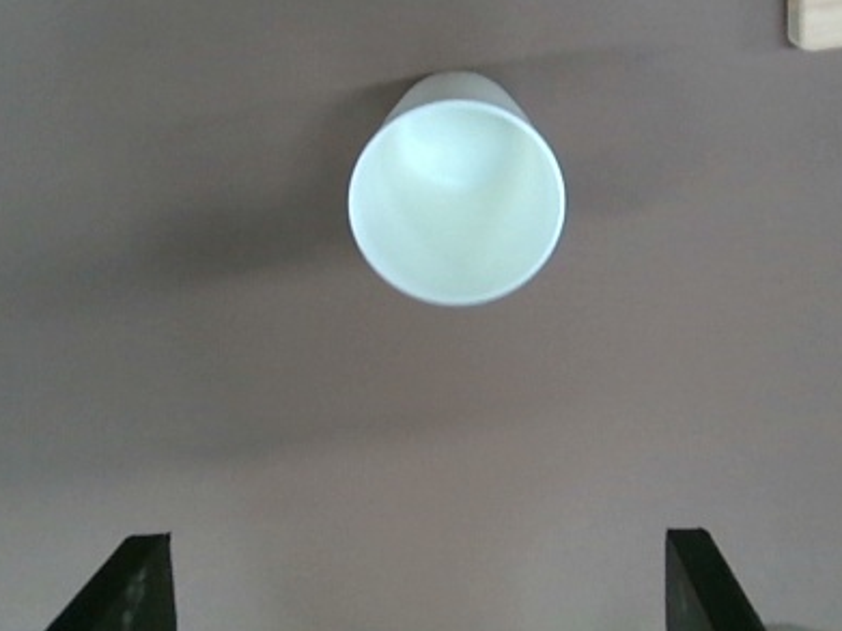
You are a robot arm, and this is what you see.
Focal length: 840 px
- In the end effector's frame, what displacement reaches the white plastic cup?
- 0.6 cm to the right, then 5.9 cm up, then 20.8 cm forward
